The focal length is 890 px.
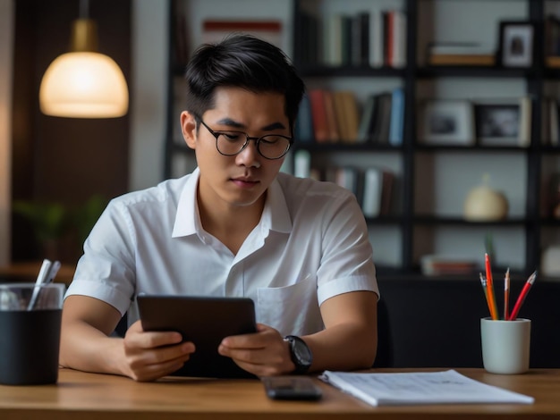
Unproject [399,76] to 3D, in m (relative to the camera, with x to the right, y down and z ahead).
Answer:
(0.66, -0.74, 4.93)

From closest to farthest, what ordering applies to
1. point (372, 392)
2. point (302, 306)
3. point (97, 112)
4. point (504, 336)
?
point (372, 392) < point (504, 336) < point (302, 306) < point (97, 112)

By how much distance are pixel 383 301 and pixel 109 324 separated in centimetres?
61

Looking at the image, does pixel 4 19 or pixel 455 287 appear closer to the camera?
pixel 455 287

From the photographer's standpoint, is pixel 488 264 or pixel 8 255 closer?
pixel 488 264

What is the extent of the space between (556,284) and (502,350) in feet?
1.90

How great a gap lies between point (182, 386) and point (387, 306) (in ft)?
2.86

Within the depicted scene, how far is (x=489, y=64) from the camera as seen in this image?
4.86 metres

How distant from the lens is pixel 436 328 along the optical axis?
2.15 metres

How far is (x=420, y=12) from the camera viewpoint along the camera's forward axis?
507 centimetres

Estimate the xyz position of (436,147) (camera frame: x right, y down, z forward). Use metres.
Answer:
(0.86, -0.34, 4.88)

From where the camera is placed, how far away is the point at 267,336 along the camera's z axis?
58.8 inches

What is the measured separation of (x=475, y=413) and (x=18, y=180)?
13.1ft

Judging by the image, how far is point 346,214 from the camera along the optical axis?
2.01m

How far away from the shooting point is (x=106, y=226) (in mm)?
1948

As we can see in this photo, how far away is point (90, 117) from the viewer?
490 cm

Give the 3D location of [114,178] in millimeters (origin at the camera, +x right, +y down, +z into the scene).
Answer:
(-925, -178, 4988)

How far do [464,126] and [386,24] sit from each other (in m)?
0.72

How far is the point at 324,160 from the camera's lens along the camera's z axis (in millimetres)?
5059

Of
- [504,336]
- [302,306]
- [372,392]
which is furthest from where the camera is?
[302,306]

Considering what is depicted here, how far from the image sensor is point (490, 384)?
147 cm

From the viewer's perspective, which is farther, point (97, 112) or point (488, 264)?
point (97, 112)

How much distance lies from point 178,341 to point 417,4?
383 cm
